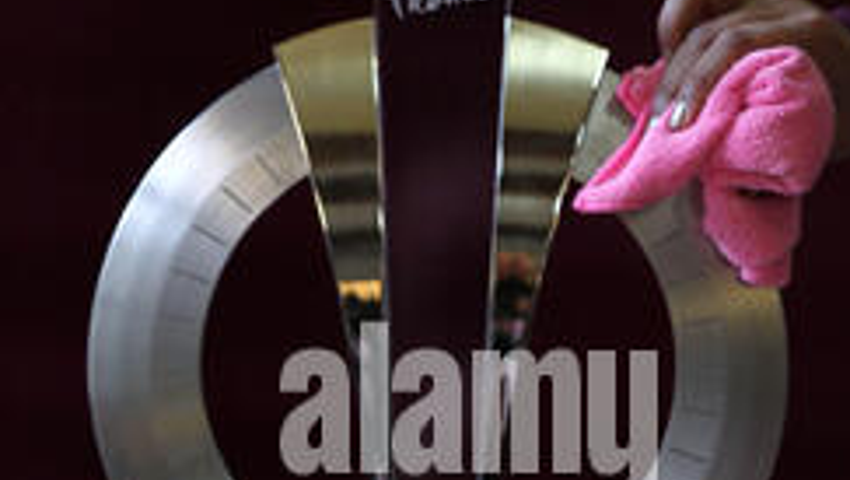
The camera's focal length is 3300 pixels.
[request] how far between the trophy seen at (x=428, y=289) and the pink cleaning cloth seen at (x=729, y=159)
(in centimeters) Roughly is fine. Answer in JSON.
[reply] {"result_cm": 14}
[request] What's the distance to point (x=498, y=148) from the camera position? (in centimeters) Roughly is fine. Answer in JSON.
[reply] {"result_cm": 142}
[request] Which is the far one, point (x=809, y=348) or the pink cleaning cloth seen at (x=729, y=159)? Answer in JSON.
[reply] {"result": "point (x=809, y=348)"}
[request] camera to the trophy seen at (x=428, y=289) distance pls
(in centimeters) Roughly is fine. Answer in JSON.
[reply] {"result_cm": 142}
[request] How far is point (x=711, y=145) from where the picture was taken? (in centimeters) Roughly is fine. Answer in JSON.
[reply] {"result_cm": 137}
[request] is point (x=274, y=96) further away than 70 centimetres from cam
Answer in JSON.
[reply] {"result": true}
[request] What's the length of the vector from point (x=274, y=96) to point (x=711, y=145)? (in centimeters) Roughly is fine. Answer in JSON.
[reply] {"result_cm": 20}
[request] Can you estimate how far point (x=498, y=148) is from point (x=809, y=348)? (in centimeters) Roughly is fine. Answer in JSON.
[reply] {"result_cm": 56}
